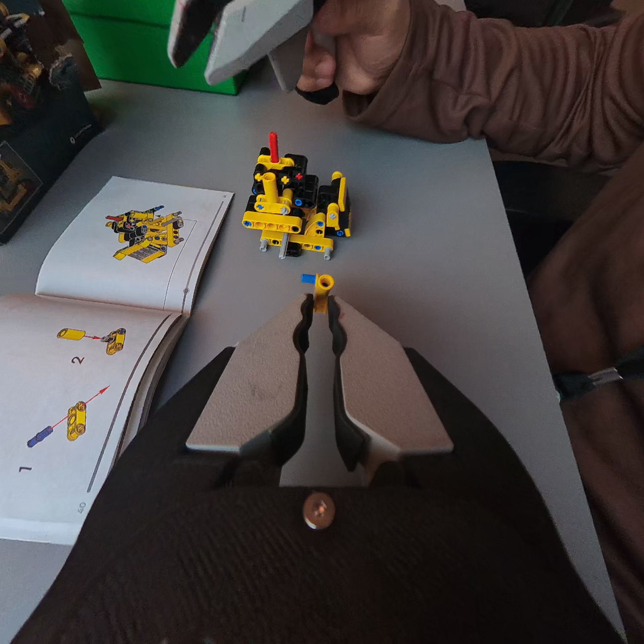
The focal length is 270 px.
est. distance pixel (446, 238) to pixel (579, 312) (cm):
11.4
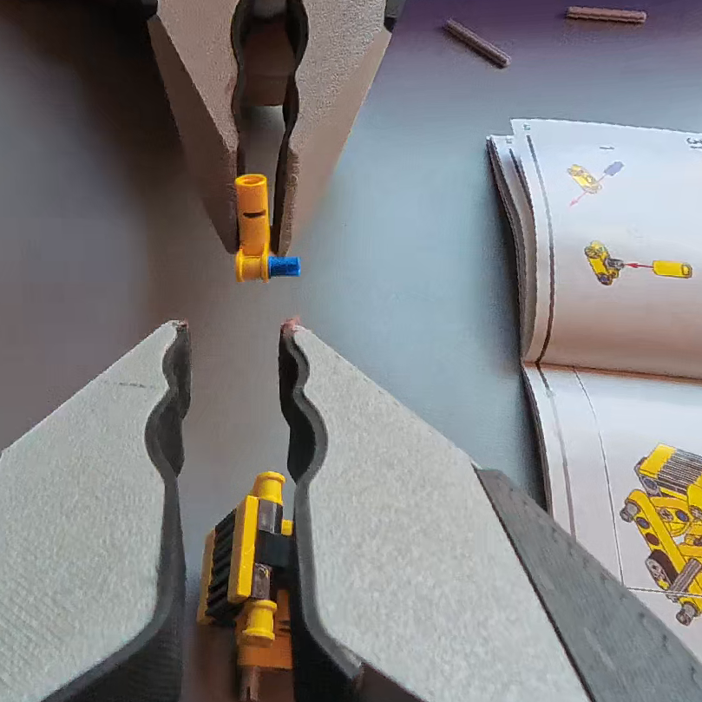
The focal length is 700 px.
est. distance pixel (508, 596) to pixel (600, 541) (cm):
15.0
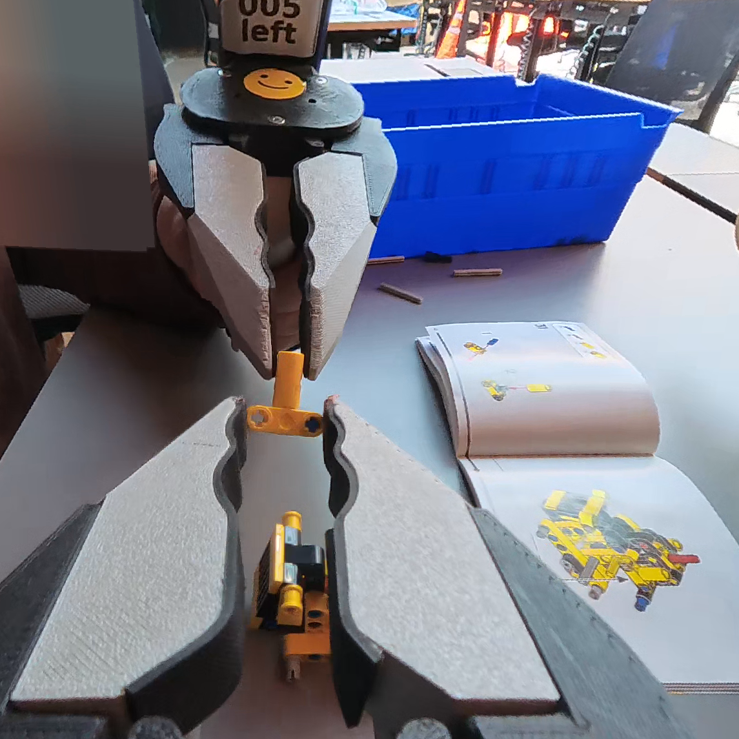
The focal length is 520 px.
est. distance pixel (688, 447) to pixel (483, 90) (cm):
46.5
